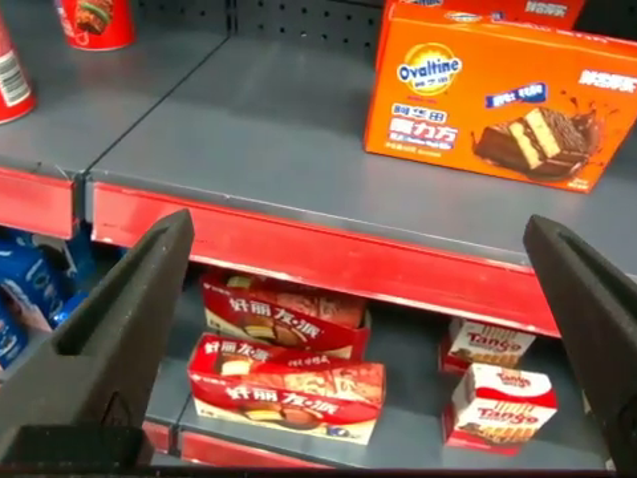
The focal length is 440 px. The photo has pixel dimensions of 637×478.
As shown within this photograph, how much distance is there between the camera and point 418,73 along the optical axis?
28.6 cm

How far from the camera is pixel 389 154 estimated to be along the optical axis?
0.330m

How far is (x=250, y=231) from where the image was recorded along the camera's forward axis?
280 millimetres

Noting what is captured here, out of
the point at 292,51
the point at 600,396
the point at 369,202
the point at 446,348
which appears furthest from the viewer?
the point at 446,348

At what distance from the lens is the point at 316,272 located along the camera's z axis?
0.283 metres

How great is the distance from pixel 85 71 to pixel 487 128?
1.167ft

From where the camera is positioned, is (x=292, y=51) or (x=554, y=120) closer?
(x=554, y=120)

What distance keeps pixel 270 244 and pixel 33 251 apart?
48.5cm

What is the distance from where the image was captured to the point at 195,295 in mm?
712

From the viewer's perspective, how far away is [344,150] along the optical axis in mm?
333

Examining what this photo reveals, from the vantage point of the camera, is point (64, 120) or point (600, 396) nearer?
point (600, 396)

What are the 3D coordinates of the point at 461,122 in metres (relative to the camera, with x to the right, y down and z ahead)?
(0.101, -0.082, 0.303)

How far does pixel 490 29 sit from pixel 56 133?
1.005 feet

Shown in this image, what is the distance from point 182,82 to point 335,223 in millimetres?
220

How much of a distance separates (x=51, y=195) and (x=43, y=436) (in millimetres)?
273

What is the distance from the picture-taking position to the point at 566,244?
0.346ft

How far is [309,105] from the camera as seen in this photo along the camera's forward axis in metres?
0.380

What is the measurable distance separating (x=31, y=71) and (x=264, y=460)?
508 mm

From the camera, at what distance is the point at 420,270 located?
0.270 meters

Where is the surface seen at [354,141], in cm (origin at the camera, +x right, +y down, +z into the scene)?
(2.9, -7.7, 34.4)

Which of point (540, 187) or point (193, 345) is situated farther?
point (193, 345)

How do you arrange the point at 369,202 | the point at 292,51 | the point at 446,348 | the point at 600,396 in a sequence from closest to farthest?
the point at 600,396
the point at 369,202
the point at 292,51
the point at 446,348

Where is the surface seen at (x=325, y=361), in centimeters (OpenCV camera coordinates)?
(1.0, 15.2, 53.9)
